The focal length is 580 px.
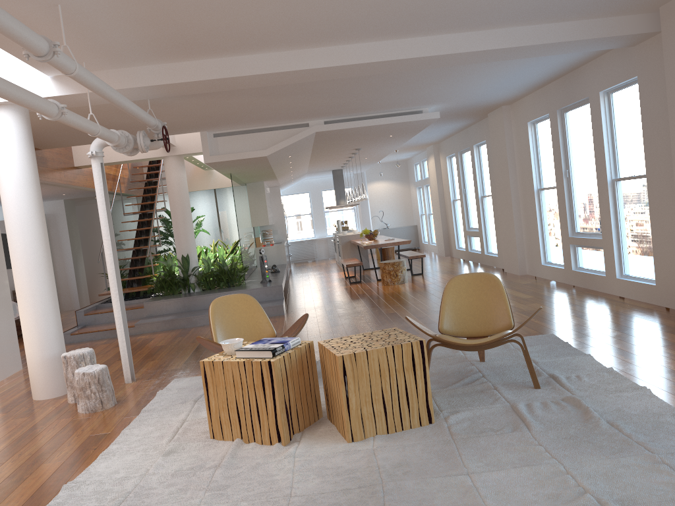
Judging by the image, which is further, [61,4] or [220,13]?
[220,13]

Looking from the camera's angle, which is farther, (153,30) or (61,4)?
(153,30)

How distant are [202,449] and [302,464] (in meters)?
0.77

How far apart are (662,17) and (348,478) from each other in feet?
15.8

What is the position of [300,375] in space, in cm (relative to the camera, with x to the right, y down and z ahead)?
(-23, 77, 367)

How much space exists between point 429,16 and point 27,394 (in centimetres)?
493

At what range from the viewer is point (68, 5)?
360cm

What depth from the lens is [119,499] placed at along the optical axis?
296 centimetres

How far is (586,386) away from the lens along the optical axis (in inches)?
151

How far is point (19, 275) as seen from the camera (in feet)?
16.9

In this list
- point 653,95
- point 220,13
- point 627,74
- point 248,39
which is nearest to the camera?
point 220,13

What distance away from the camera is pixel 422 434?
133 inches

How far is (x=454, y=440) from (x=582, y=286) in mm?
5080

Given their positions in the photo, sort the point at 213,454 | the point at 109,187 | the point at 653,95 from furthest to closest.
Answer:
the point at 109,187, the point at 653,95, the point at 213,454

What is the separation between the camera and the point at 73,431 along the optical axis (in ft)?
13.9

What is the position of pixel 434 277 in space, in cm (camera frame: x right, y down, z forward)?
(173, 44, 1044)

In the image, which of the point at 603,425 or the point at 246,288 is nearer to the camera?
the point at 603,425

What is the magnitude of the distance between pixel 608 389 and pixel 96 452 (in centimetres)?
329

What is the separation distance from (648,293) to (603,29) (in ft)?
8.95

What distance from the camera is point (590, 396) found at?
11.9ft

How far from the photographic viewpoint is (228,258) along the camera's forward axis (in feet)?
33.3

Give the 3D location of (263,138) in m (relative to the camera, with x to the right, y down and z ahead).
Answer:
(-1.06, -1.65, 8.38)

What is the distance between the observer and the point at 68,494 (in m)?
3.14
